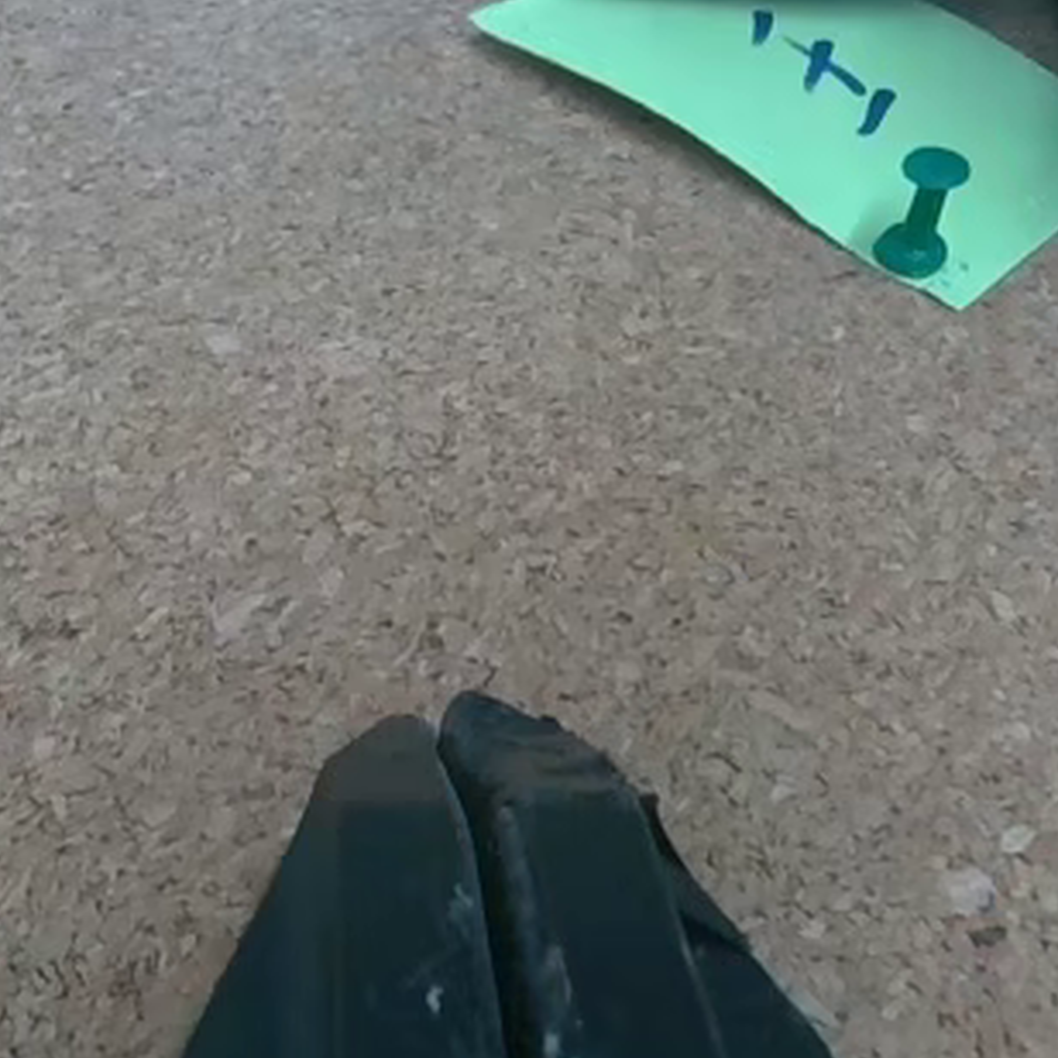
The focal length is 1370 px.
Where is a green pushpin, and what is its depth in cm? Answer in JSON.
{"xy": [912, 249], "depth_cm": 14.9}
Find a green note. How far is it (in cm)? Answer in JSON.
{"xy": [812, 87], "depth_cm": 17.3}
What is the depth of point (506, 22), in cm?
18.0
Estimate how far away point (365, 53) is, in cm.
17.6
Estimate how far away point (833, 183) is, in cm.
16.0
